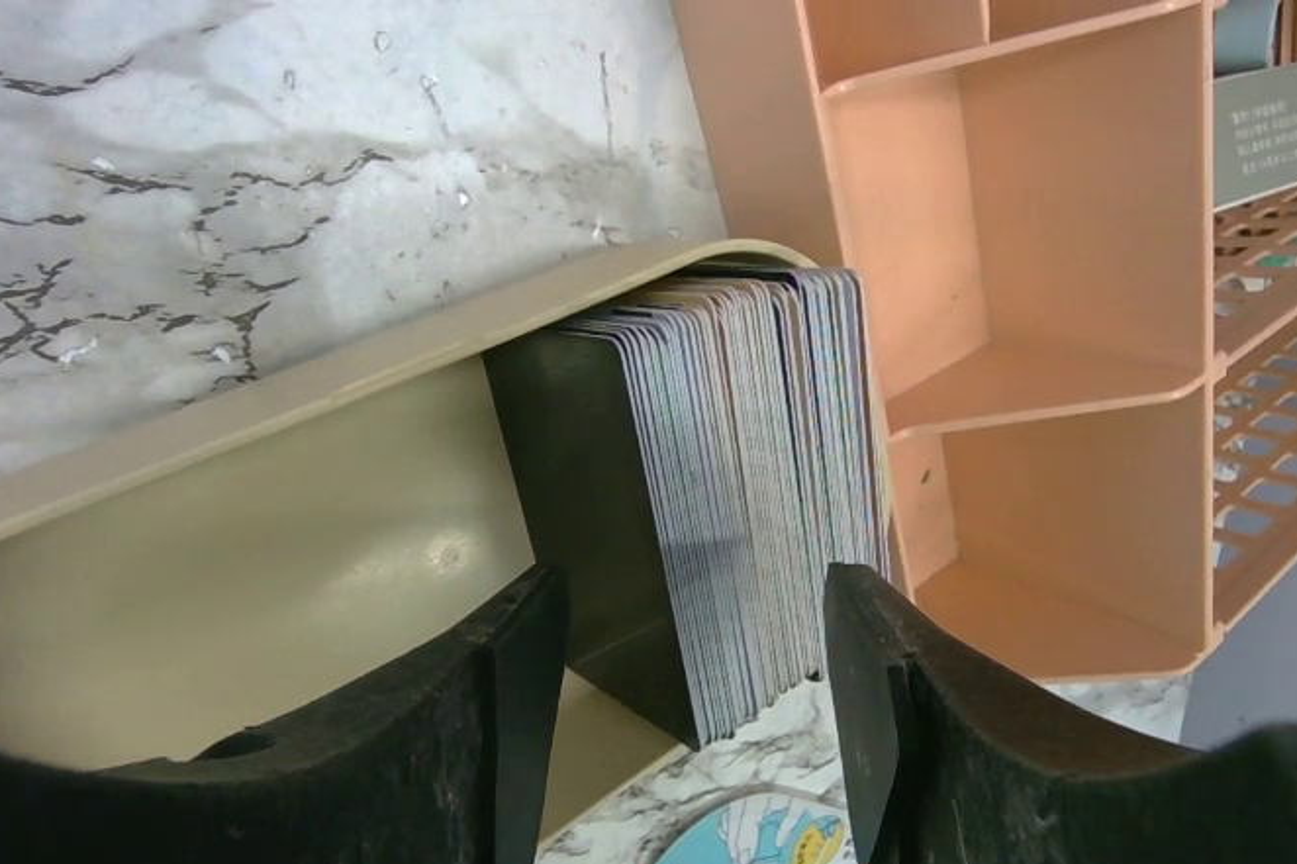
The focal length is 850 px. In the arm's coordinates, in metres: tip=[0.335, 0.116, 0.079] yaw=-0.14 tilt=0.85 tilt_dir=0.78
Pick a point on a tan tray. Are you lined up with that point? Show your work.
Tan tray: pixel (167, 582)
Where the gripper would land if lowered vertically: (677, 569)
Gap right in the picture ≈ -0.077 m
Gap up in the picture ≈ -0.003 m
Picture right, in the arm's axes = (cos(yaw), sin(yaw)) = (cos(-0.14), sin(-0.14)) = (0.990, -0.140)
Picture up, in the arm's axes = (-sin(yaw), cos(yaw)) = (0.140, 0.990)
Move = gap right · picture right + gap up · picture up = -0.077 · (0.990, -0.140) + (-0.003) · (0.140, 0.990) = (-0.077, 0.008) m
Goal = tip + move = (0.335, 0.116) + (-0.077, 0.008) = (0.258, 0.124) m
Distance to move = √((-0.077)² + 0.008²) = 0.077 m
Lined up (within 0.02 m)? 0.077 ≥ 0.02, so no
